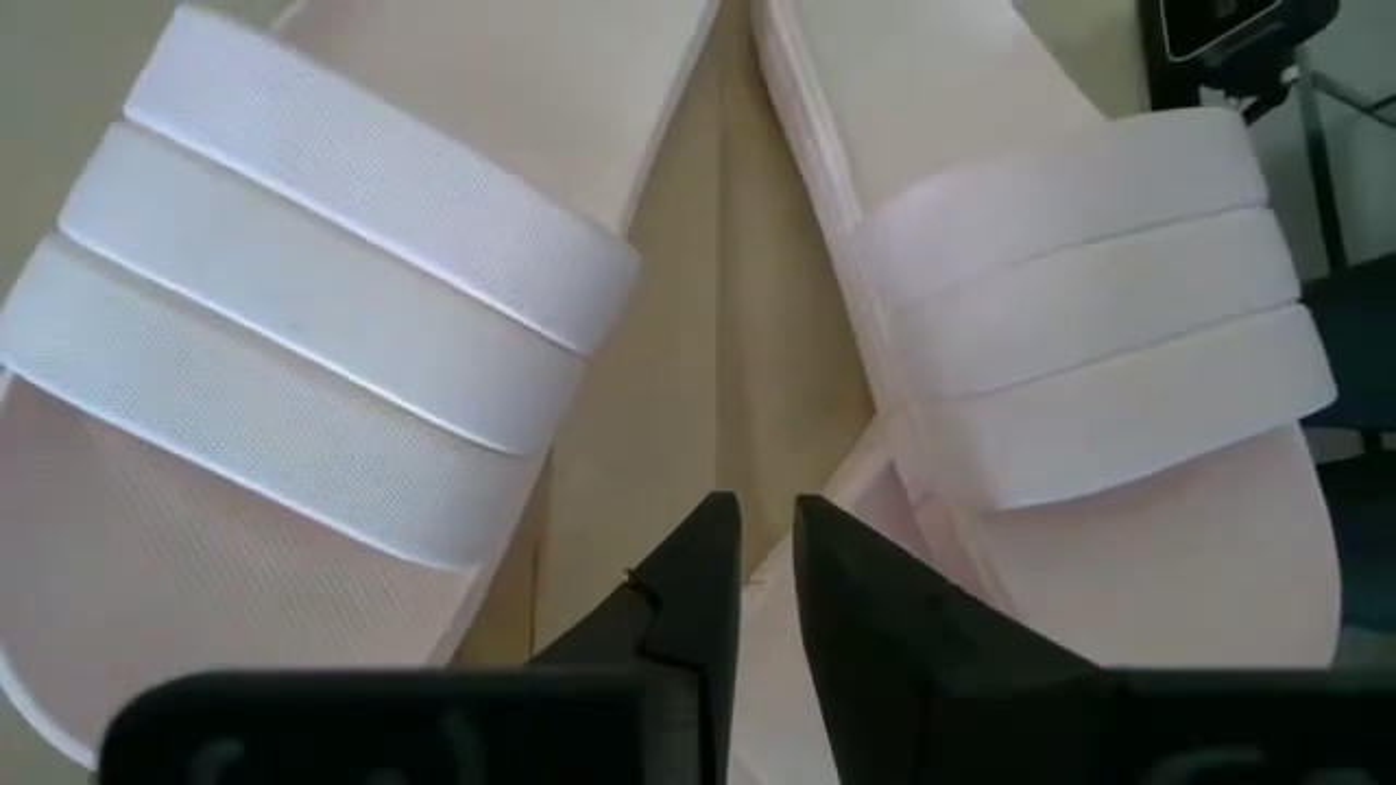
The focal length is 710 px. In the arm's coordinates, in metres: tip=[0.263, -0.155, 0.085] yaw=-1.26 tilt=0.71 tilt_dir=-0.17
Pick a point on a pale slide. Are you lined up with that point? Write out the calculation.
Pale slide: pixel (321, 291)
Where the gripper would land if lowered straight down: (624, 554)
Offset right in the image ≈ -0.070 m
Offset up in the image ≈ 0.040 m
Image right, in the arm's axes = (cos(yaw), sin(yaw)) = (cos(-1.26), sin(-1.26)) = (0.306, -0.952)
Image up, in the arm's axes = (-sin(yaw), cos(yaw)) = (0.952, 0.306)
Move = offset right × image right + offset up × image up = -0.070 × (0.306, -0.952) + 0.040 × (0.952, 0.306) = (0.017, 0.079) m
Target = tip + move = (0.263, -0.155) + (0.017, 0.079) = (0.280, -0.076) m
Distance to move = √(0.017² + 0.079²) = 0.081 m
Lined up (within 0.02 m)? 0.081 ≥ 0.02, so no
